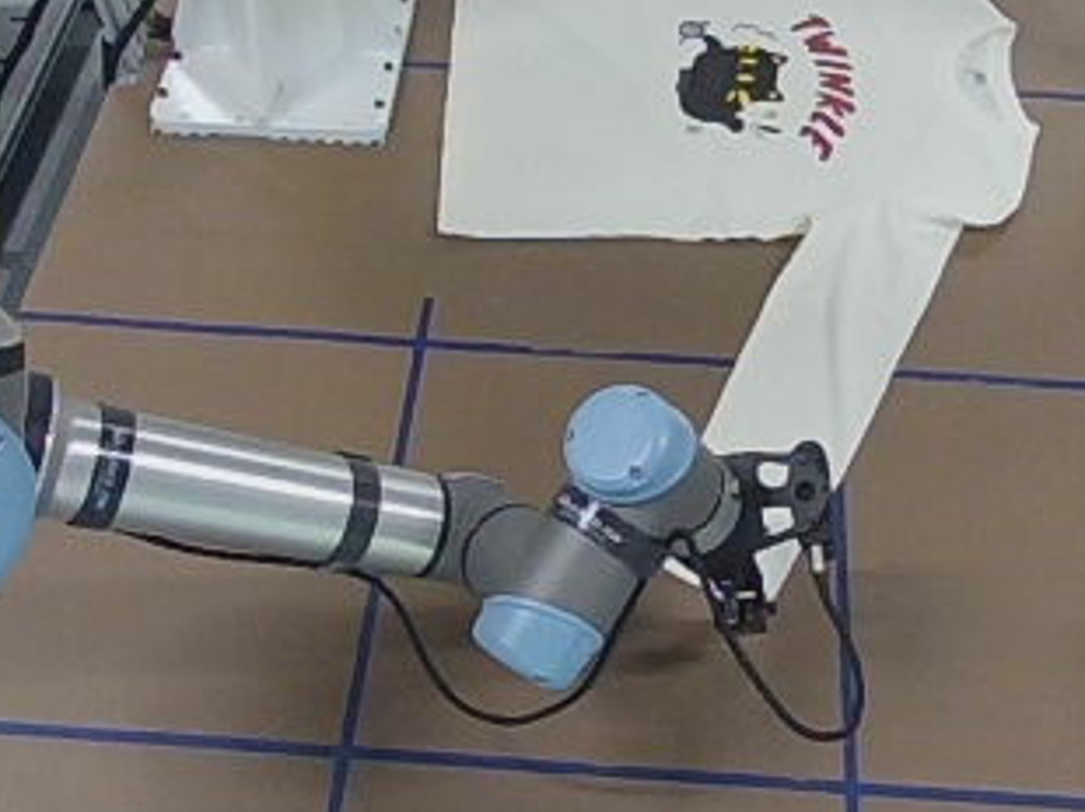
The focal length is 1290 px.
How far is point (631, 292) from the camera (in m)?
1.293
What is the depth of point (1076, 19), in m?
1.538
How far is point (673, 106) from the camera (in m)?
1.444
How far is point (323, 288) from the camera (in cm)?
129.4
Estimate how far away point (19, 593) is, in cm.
110.4
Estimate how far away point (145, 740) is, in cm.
102.9
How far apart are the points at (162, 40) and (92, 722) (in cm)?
79.3
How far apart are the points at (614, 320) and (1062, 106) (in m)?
0.591
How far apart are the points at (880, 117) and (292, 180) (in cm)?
64.7
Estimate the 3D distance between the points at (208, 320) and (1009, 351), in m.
0.784
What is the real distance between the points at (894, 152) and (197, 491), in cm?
88.9
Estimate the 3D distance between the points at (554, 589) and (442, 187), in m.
0.673
